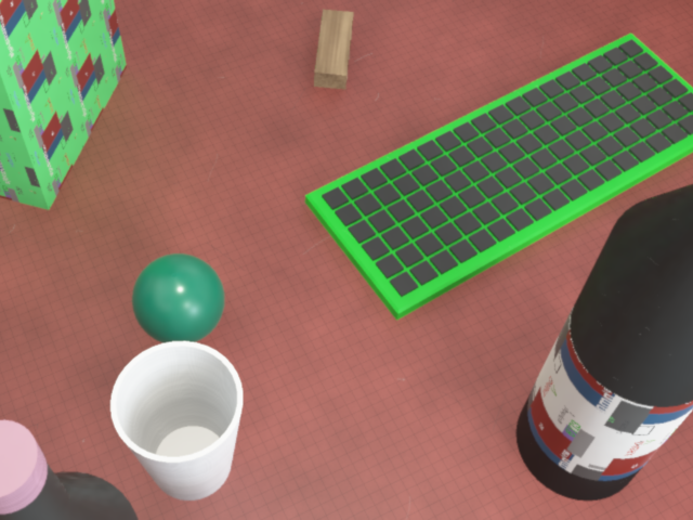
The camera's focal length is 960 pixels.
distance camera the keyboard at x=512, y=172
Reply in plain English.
Maybe 0.792 metres.
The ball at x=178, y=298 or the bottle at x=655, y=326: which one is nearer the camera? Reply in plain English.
Looks like the bottle.
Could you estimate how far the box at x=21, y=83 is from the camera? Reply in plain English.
I'd estimate 0.669 metres.
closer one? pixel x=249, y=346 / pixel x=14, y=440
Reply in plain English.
It looks like pixel x=14, y=440 is nearer.
